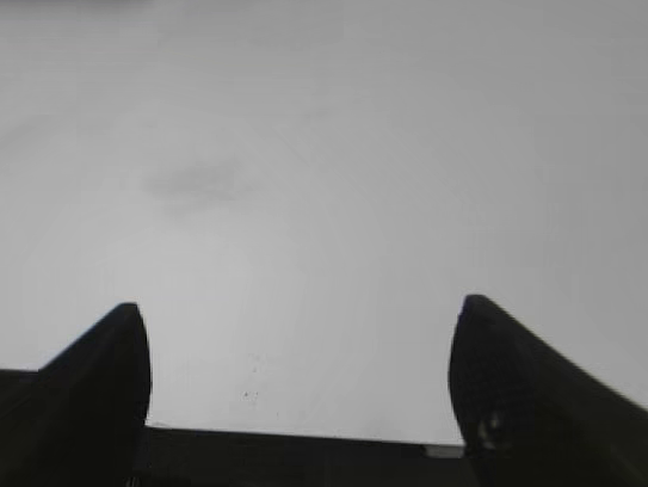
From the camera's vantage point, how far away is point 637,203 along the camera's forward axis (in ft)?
1.07

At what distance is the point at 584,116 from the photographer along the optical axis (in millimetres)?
344

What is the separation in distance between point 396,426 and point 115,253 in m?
0.18

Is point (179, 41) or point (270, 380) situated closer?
point (270, 380)

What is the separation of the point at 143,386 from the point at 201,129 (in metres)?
0.27

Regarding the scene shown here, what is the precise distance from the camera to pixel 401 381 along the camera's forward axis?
303mm

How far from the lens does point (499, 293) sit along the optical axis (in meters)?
0.32

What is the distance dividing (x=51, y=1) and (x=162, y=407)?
289mm

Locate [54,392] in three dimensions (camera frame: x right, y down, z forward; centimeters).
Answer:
(-3.8, 2.1, 8.4)

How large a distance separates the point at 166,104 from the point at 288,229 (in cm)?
11.7

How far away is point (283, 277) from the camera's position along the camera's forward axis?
32.6cm

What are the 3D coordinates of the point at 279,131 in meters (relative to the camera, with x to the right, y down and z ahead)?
(-0.027, -0.068, 0.355)

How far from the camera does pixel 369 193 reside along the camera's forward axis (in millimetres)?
338

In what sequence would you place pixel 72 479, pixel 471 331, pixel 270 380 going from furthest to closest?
pixel 270 380 > pixel 471 331 > pixel 72 479

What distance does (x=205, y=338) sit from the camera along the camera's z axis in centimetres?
31.8

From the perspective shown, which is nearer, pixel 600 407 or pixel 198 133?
pixel 600 407

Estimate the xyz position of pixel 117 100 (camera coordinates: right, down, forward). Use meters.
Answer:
(-0.132, -0.091, 0.371)

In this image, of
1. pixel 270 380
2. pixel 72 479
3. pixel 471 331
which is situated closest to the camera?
pixel 72 479

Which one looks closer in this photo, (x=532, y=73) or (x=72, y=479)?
(x=72, y=479)

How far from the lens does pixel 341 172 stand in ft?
1.13

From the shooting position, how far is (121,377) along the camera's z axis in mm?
102

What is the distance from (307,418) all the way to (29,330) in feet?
0.54

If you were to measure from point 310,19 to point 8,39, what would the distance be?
20.7 cm
